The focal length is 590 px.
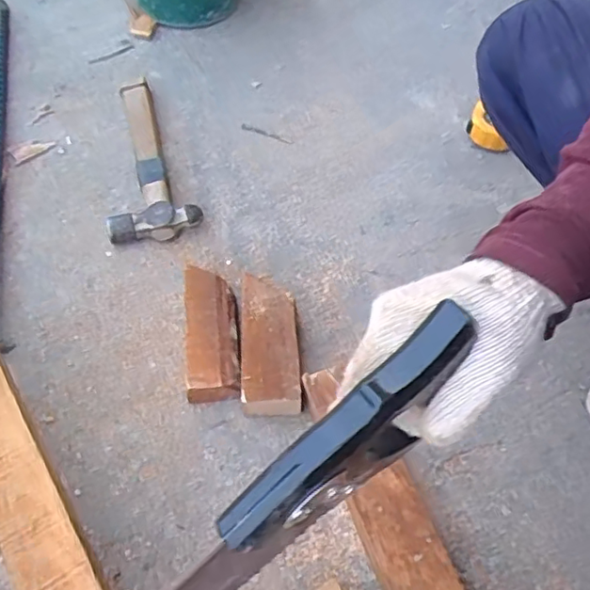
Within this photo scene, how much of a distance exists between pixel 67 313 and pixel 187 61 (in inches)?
18.08

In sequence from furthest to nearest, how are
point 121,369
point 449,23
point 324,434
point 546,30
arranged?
1. point 449,23
2. point 121,369
3. point 546,30
4. point 324,434

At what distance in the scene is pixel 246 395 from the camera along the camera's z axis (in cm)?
55.4

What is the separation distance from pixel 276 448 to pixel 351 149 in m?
0.41

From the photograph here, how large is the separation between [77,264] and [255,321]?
23.4cm

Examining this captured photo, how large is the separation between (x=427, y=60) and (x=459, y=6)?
0.17 m

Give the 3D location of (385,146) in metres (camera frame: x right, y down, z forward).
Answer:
(0.120, -0.198, 0.790)

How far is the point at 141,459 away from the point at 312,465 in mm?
297

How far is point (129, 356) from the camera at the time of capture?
2.012ft

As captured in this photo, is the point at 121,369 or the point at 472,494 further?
the point at 121,369

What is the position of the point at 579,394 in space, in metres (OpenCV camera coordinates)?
(0.286, 0.100, 0.610)

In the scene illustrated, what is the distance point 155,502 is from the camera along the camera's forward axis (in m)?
0.53

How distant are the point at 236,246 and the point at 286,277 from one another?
7.5 centimetres

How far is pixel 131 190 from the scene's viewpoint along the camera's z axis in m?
0.75

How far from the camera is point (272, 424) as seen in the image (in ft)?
1.89

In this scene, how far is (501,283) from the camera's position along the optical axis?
0.33 metres

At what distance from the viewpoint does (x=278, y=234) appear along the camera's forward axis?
2.330 ft

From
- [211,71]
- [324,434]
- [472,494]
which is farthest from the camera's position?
[211,71]

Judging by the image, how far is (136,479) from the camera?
21.28 inches

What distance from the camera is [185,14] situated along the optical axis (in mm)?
917

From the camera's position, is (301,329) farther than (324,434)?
Yes

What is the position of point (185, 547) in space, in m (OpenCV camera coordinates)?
(-0.094, 0.217, 0.509)

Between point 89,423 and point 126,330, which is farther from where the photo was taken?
point 126,330
